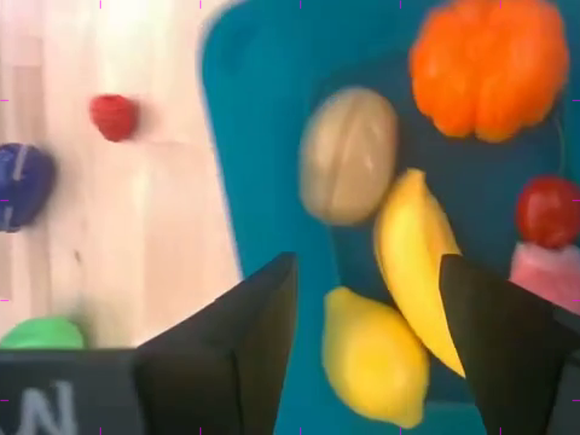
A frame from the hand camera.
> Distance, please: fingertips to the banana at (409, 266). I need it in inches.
1.8
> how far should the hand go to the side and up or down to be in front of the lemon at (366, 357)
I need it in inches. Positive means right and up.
(0.2, -2.1)
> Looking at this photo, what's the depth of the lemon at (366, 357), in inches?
6.2
